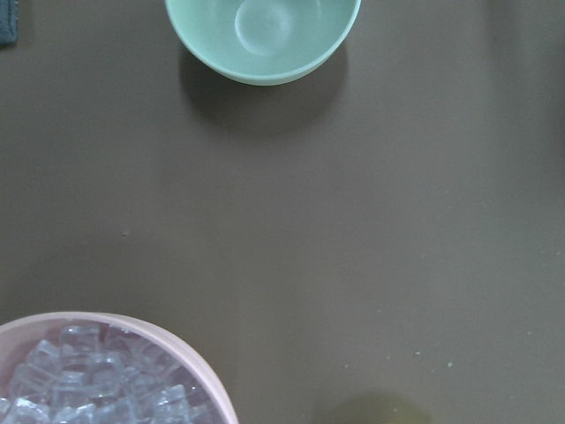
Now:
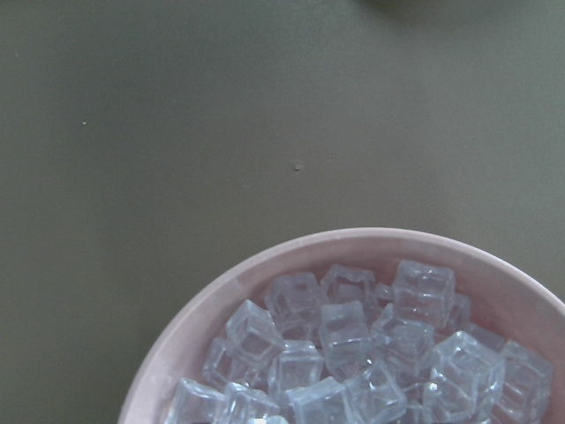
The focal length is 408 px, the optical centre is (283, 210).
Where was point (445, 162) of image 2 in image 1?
[236, 244]
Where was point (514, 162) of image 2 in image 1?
[288, 250]
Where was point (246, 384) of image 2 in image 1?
[31, 401]
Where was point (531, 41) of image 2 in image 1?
[316, 157]
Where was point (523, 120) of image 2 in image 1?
[300, 219]
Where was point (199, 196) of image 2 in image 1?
[47, 247]
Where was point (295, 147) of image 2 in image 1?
[125, 218]
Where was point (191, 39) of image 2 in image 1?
[57, 122]
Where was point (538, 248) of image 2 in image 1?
[296, 320]
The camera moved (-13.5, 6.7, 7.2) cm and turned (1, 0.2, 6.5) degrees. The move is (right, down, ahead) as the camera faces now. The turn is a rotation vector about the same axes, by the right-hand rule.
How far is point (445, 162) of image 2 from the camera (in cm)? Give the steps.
Match in image 1: (236, 244)
Lens distortion: small
Without the rotation = (236, 244) rotated by (-1, -0.2, -6.5) degrees = (239, 256)
Disparity in x = 239 - 445 = -206 px
Pixels from centre = 239 - 283 = -44 px
Depth = (focal length · move right - pixels from centre · move ahead) / disparity = (408 · (-13.5) - (-44) · 7.2) / (-206) = (-5508 - (-316.8)) / (-206) = -5191.2 / (-206) = 25.2 cm
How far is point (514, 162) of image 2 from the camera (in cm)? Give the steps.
Match in image 1: (288, 250)
Lens distortion: small
Without the rotation = (288, 250) rotated by (-1, -0.2, -6.5) degrees = (291, 256)
Disparity in x = 291 - 514 = -223 px
Pixels from centre = 291 - 283 = 8 px
Depth = (focal length · move right - pixels from centre · move ahead) / disparity = (408 · (-13.5) - 8 · 7.2) / (-223) = (-5508 - 57.6) / (-223) = -5565.6 / (-223) = 25.0 cm
